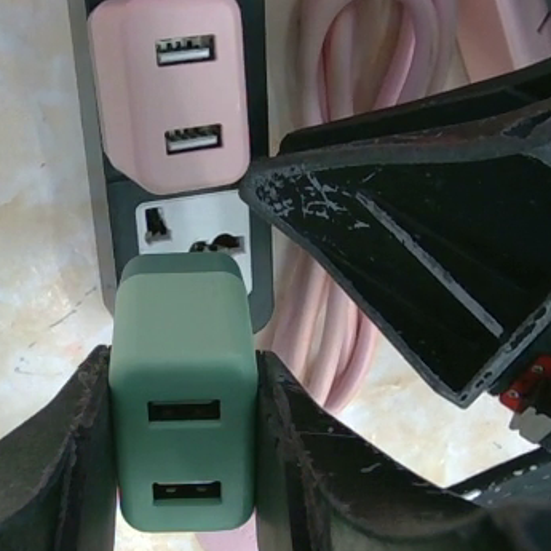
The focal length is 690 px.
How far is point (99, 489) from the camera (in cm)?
8.7
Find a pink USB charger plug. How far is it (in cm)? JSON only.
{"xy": [165, 37], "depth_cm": 13.6}
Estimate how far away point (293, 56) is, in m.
0.223
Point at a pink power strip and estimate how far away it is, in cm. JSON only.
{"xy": [508, 39], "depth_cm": 21.1}
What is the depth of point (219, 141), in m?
0.147
